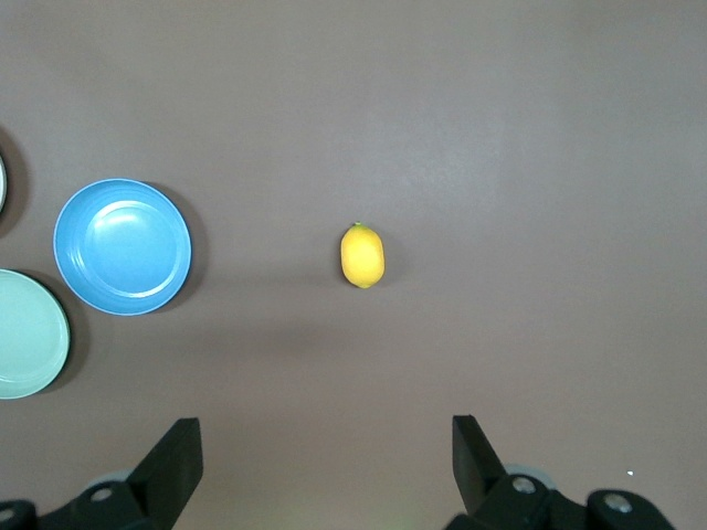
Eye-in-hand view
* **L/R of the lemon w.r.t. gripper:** right
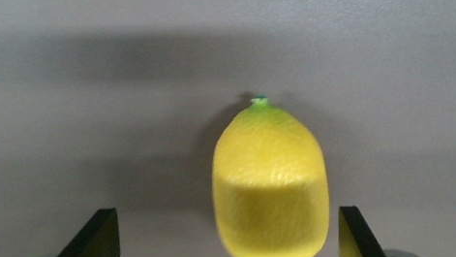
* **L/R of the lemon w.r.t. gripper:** right
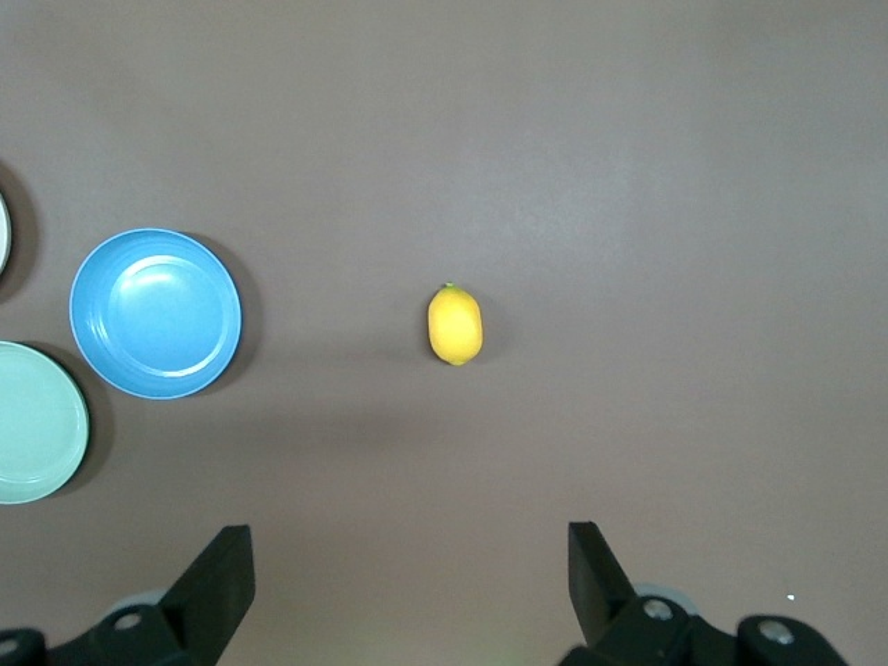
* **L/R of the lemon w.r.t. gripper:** right
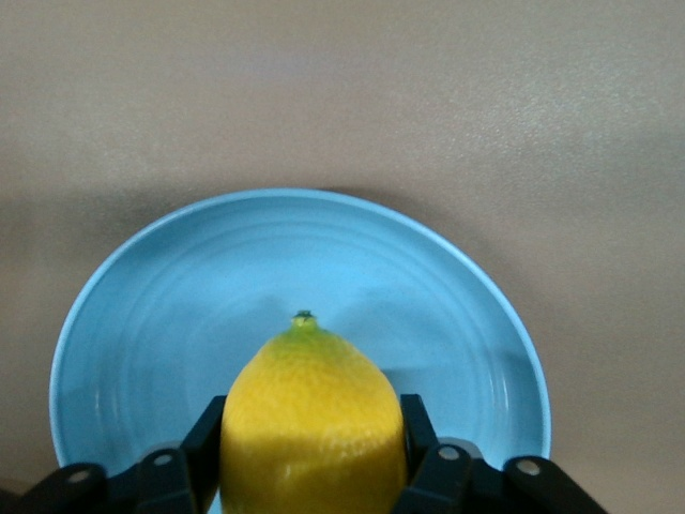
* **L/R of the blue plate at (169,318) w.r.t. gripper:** left
